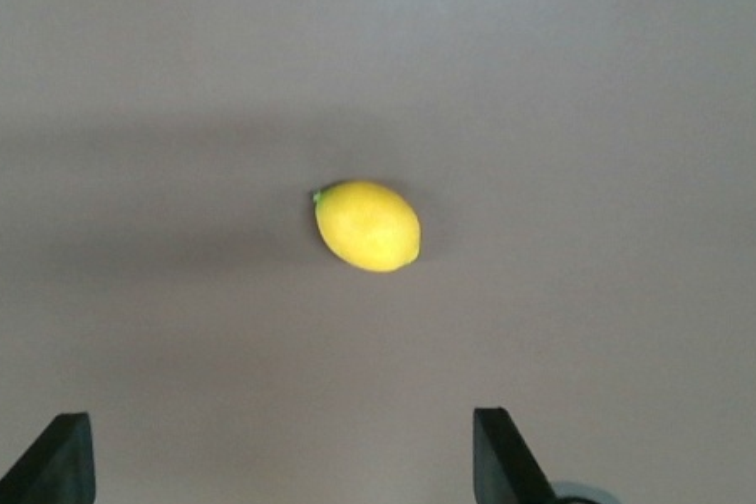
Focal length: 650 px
If the gripper were to line up with the lemon @ <369, 226>, would it shift left or right? Tell me briefly.
Answer:
Right!
Is the lemon @ <369, 226> beyond where the jaws end up after a 8 inches advance along their pointing direction?
Answer:
Yes.
